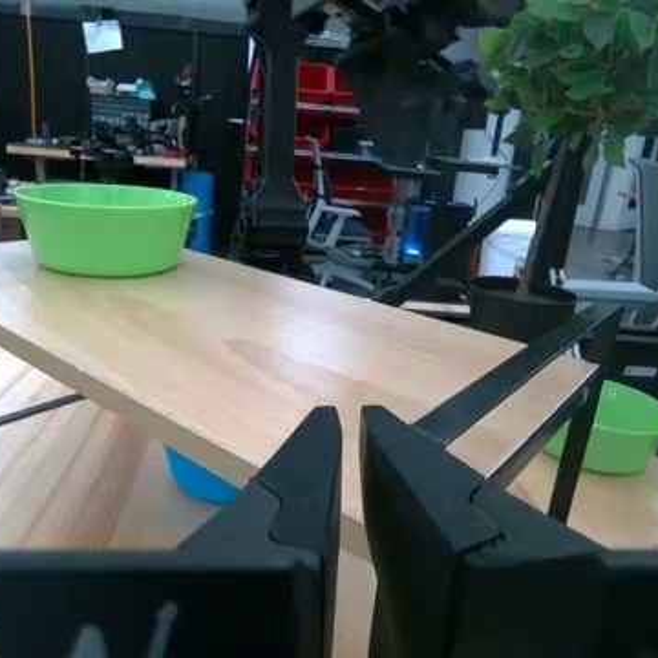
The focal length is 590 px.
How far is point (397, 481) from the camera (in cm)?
8.0
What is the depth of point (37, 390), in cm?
57.1
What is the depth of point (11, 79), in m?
3.567
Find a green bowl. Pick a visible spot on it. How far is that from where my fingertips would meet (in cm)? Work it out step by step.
Where the fingertips would meet: at (354, 438), depth: about 11.0 cm
Green bowl: at (105, 229), depth: about 36.3 cm
Forward = object depth - fingertip depth = 36.3 - 11.0 = 25.3 cm
Right of the fingertips: about -12.9 cm
Down from the fingertips: about -8.4 cm
Total distance = sqrt(forward^2 + right^2 + down^2) = sqrt(25.3^2 + (-12.9)^2 + (-8.4)^2) = 29.6 cm
